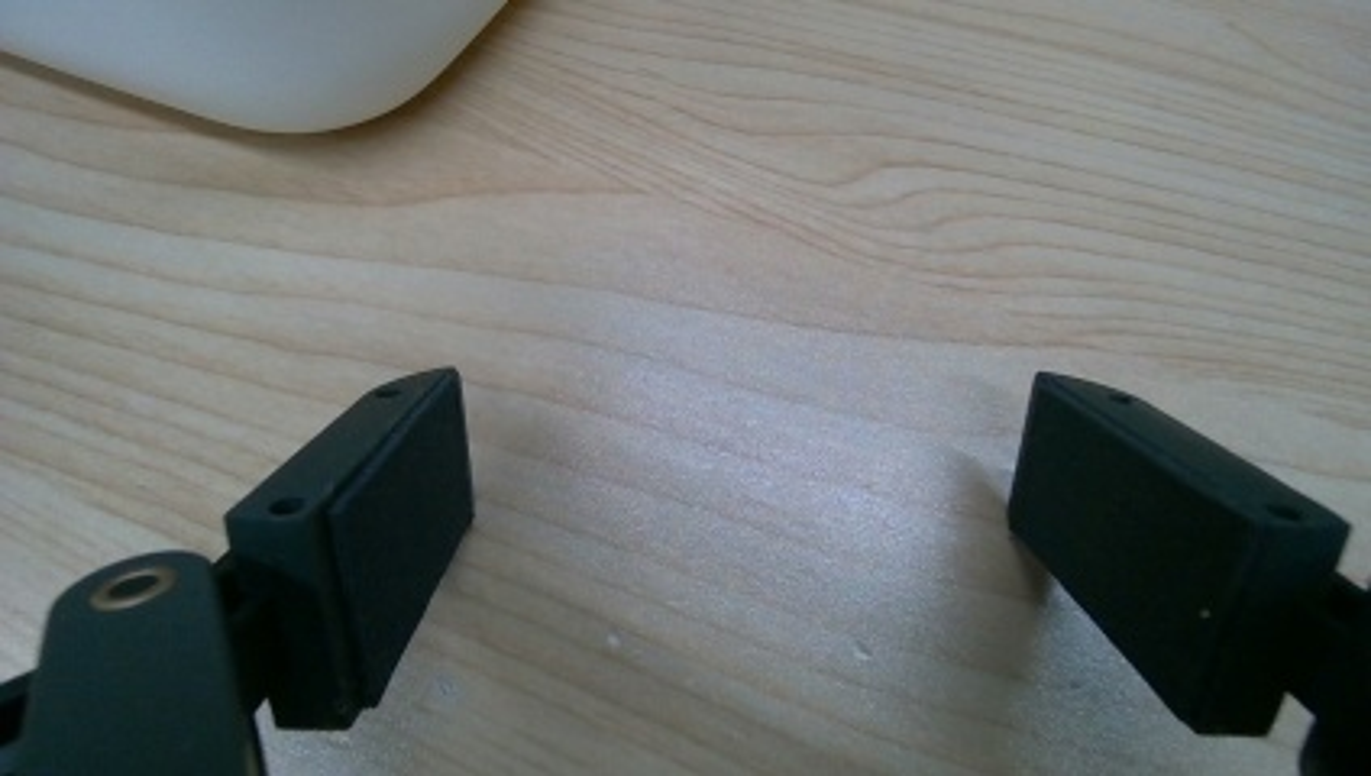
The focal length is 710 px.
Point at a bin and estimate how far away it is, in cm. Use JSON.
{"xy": [257, 63], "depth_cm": 12.4}
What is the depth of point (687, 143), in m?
0.141
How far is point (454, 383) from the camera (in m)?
0.088
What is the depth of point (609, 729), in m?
0.096
